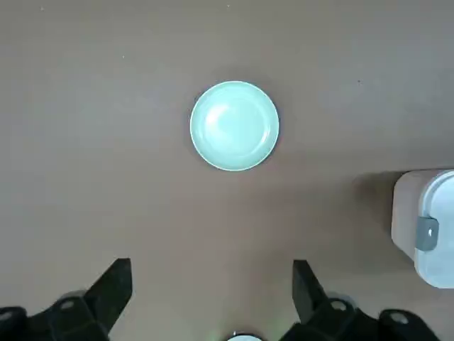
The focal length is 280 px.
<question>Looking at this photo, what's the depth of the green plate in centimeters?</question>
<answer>63.4</answer>
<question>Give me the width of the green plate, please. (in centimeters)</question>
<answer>19.9</answer>
